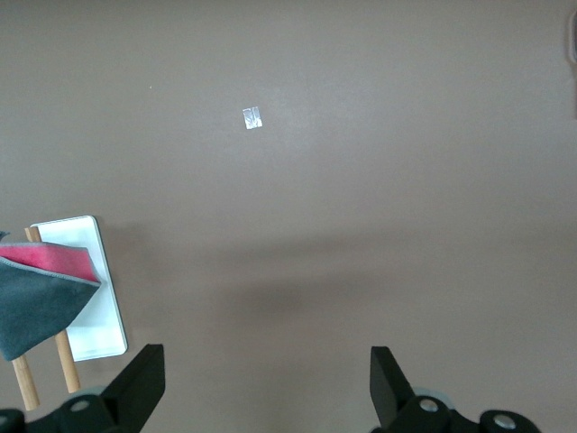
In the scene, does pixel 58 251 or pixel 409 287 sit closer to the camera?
pixel 58 251

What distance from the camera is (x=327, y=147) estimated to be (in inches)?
21.42

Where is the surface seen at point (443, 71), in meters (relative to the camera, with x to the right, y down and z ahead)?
(0.230, -0.225, 0.526)

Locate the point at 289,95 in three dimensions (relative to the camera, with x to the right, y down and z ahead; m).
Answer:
(-0.002, -0.191, 0.533)

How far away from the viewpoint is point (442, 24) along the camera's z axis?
1.694ft

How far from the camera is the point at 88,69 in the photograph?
0.53m

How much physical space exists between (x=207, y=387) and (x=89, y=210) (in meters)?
0.36

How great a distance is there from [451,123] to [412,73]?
0.10 metres

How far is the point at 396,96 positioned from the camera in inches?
20.94

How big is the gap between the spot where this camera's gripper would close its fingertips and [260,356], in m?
0.47

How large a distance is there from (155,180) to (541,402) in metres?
0.76

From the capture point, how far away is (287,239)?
0.57 meters

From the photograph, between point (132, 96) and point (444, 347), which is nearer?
point (132, 96)

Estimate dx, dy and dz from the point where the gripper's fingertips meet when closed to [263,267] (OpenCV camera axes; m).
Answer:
(-0.035, 0.015, 0.409)

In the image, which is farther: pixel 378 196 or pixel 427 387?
pixel 427 387

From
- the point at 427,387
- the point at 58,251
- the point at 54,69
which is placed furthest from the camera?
the point at 427,387

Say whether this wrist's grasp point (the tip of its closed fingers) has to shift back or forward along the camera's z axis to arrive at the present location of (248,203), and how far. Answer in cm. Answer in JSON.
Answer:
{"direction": "forward", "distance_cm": 39.4}

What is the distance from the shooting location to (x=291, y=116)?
538 millimetres

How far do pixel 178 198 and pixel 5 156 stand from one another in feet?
0.92

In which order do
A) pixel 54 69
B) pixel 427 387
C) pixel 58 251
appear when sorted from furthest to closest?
1. pixel 427 387
2. pixel 54 69
3. pixel 58 251

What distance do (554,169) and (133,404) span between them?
0.65 metres

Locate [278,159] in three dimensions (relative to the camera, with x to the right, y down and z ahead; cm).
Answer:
(-2.1, -9.6, 54.7)

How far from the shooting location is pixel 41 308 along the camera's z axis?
457mm

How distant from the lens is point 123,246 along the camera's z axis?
0.57 meters

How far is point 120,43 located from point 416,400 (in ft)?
1.99

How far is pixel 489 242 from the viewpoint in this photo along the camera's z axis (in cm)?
56.3

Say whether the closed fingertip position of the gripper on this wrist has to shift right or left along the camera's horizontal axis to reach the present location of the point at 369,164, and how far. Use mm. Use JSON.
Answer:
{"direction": "right", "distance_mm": 132}
